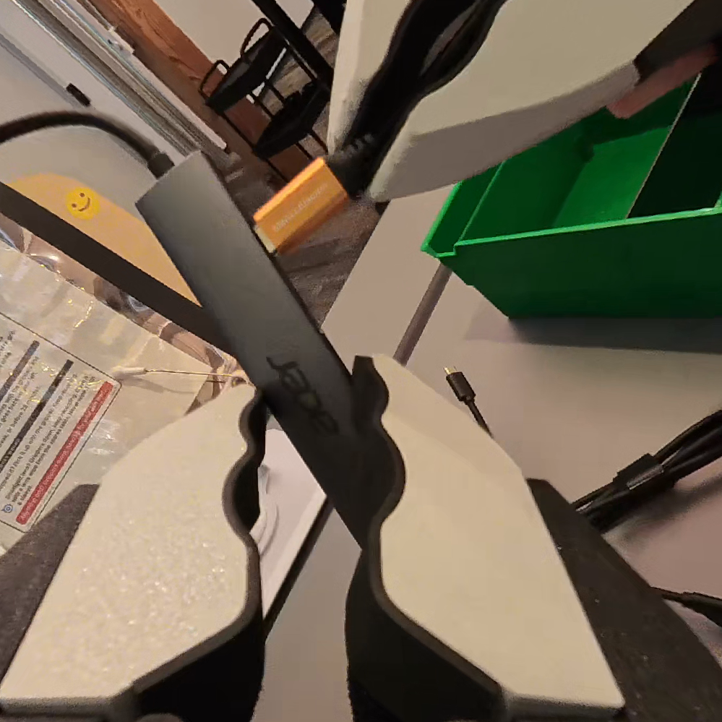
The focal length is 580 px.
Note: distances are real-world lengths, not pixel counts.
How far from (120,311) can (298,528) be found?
239 millimetres

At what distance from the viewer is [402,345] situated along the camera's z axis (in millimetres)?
579

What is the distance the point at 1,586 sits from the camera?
0.069 m

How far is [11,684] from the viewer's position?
57mm

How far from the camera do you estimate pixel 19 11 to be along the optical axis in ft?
11.705

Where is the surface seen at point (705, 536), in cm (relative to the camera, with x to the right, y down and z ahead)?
(17.5, 9.3, 30.6)

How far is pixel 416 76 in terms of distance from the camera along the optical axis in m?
0.134

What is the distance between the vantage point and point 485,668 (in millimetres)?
64

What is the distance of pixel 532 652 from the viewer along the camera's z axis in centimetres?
6.7

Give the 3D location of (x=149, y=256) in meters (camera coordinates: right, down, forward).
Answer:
(-0.169, -0.079, 0.456)

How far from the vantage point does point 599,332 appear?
431mm

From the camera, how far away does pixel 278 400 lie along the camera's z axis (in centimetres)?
13.7

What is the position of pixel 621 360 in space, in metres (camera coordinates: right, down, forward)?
(0.171, 0.003, 0.405)
